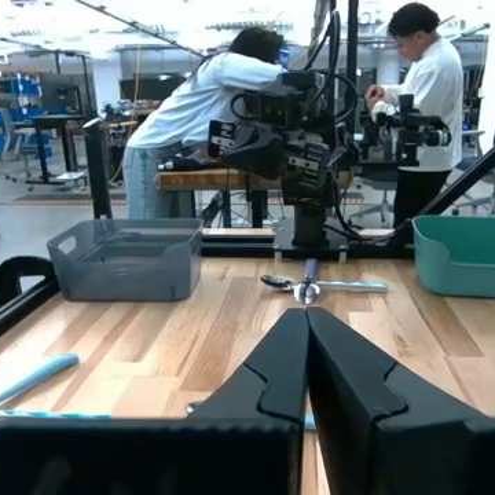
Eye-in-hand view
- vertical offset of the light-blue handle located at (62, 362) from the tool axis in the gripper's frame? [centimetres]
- down by 20.5 cm
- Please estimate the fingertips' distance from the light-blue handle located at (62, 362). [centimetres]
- approximately 41.8 cm
